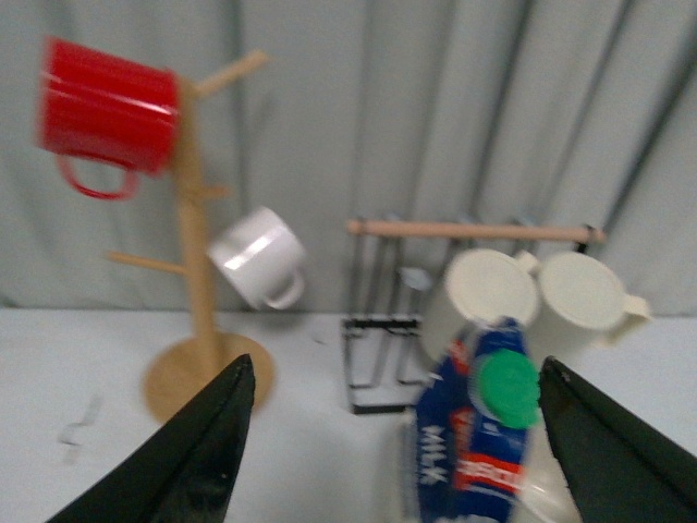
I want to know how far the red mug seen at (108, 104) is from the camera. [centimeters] 24.7
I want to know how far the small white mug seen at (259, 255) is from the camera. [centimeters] 36.4
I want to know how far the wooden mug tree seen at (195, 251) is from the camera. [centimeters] 34.3
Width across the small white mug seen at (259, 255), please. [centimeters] 6.9
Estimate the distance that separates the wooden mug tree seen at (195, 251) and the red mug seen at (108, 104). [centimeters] 12.7
